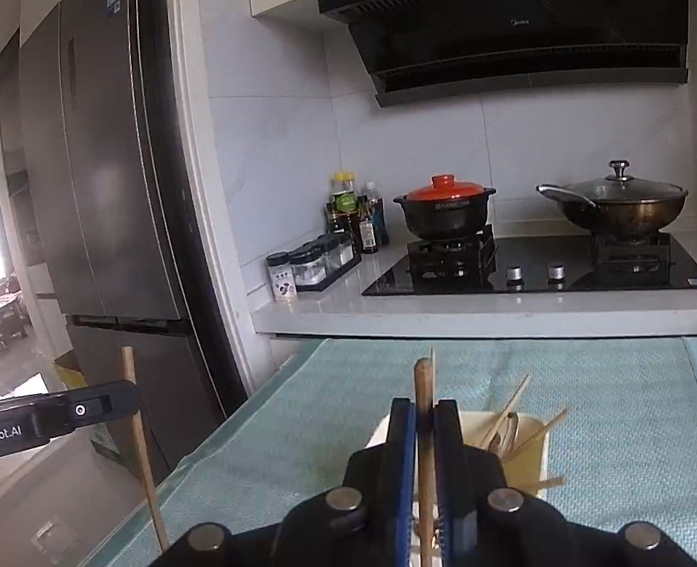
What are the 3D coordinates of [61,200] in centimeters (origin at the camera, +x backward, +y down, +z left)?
(-123.8, -27.3, 96.8)

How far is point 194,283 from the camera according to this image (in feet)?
3.294

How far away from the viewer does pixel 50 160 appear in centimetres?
121.3

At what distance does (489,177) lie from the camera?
1.247 m

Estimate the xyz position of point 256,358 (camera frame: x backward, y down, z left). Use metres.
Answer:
(-1.043, 0.178, 0.223)

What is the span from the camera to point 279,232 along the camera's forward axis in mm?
1145

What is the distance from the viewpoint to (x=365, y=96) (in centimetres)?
133.2

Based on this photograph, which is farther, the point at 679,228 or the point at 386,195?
the point at 386,195

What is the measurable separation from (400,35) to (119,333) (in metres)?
1.193

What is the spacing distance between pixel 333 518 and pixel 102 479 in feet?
7.454

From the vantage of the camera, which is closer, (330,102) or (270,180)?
(270,180)

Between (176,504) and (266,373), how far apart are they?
54.6 cm

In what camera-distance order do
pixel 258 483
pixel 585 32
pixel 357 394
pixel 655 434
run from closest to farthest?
pixel 655 434, pixel 258 483, pixel 357 394, pixel 585 32

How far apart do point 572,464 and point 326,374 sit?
470 millimetres

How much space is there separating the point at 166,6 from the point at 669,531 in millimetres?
1223

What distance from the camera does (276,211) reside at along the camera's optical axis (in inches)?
44.71

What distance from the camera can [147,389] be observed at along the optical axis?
51.32 inches

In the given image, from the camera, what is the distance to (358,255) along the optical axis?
1302 millimetres

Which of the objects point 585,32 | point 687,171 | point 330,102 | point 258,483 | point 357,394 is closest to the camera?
point 258,483

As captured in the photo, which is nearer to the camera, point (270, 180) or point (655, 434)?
point (655, 434)

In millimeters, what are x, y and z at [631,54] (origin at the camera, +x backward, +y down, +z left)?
(-861, -605, -699)

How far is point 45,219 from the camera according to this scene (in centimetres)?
133.9

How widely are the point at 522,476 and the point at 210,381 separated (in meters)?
0.941
